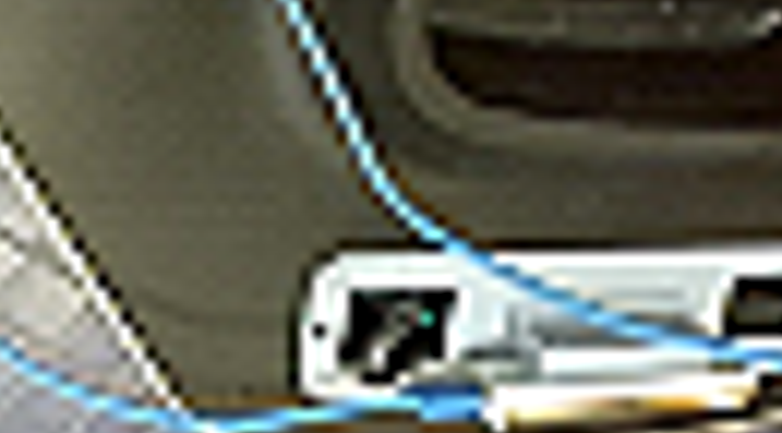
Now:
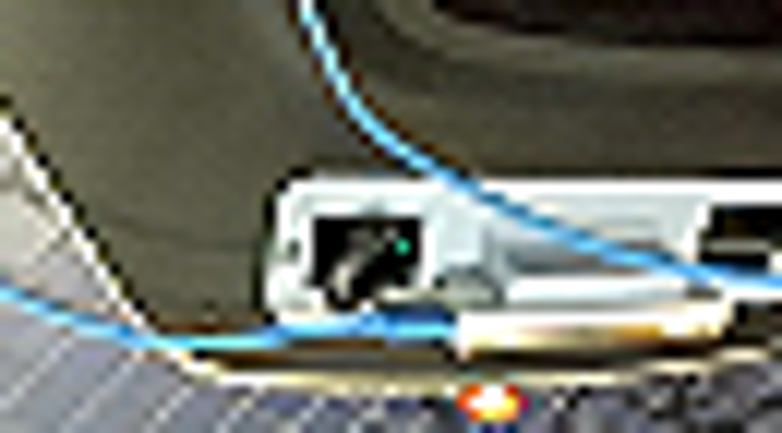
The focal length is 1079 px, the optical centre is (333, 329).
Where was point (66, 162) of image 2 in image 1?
[102, 247]
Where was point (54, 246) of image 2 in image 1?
[78, 317]
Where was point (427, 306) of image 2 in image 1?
[459, 380]
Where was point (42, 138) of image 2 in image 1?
[78, 221]
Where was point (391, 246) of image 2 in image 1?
[417, 323]
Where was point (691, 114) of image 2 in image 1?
[712, 186]
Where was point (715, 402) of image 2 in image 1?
out of view
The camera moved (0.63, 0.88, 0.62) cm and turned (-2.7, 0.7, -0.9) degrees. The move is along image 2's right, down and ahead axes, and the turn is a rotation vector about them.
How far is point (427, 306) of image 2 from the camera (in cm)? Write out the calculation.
Same point in image 1: (459, 380)
Lens distortion: small
Without the rotation = (459, 380) rotated by (2.7, -0.7, 0.9) degrees = (445, 331)
Shift in y = 331 - 306 = 25 px
Pixels from centre = 331 - 329 = 2 px
Depth = (focal length * move down - pixels from centre * move ahead) / shift = (1079 * 0.88 - 2 * 0.62) / 25 = (949.52 - 1.24) / 25 = 948.28 / 25 = 37.9 cm
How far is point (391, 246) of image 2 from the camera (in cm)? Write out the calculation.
Same point in image 1: (417, 323)
Lens distortion: small
Without the rotation = (417, 323) rotated by (2.7, -0.7, 0.9) degrees = (404, 273)
Shift in y = 273 - 246 = 27 px
Pixels from centre = 273 - 329 = -56 px
Depth = (focal length * move down - pixels from centre * move ahead) / shift = (1079 * 0.88 - (-56) * 0.62) / 27 = (949.52 - (-34.72)) / 27 = 984.24 / 27 = 36.5 cm
